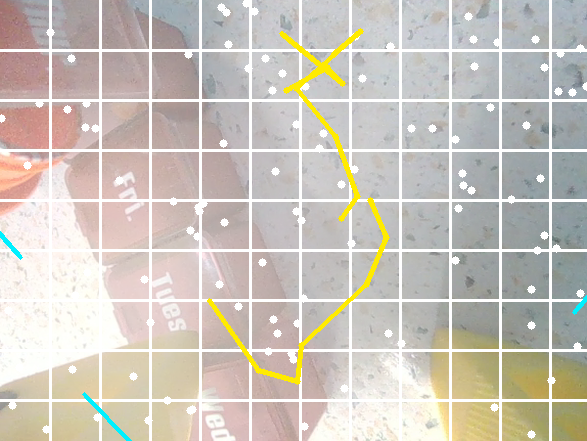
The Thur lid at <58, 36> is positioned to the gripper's left.
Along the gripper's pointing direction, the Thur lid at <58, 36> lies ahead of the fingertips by 19 millimetres.
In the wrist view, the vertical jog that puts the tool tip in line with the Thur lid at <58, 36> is 66 millimetres up.
